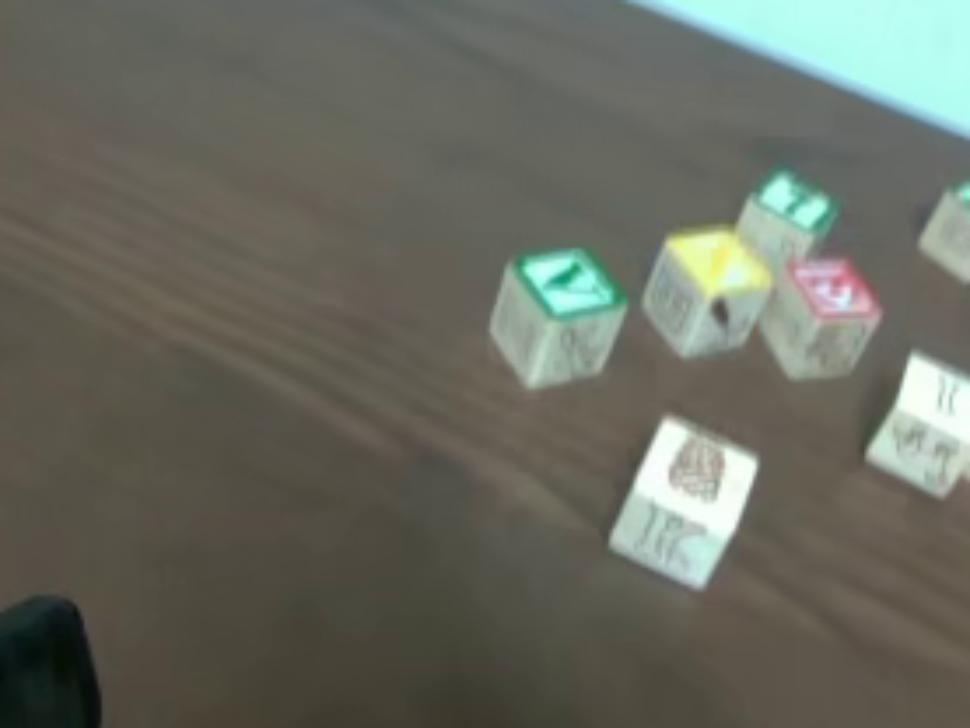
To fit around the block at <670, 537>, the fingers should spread 3 cm.
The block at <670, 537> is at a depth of 31 cm.
